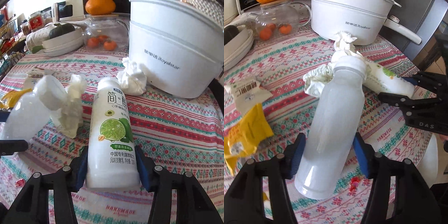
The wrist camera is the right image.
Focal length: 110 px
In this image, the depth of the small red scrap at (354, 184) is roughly 136 mm.
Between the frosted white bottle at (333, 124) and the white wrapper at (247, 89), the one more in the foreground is the frosted white bottle.
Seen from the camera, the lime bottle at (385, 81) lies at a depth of 149 mm.
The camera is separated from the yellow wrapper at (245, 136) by 91 mm.
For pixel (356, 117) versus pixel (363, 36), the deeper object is pixel (363, 36).
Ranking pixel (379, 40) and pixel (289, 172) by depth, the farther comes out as pixel (379, 40).
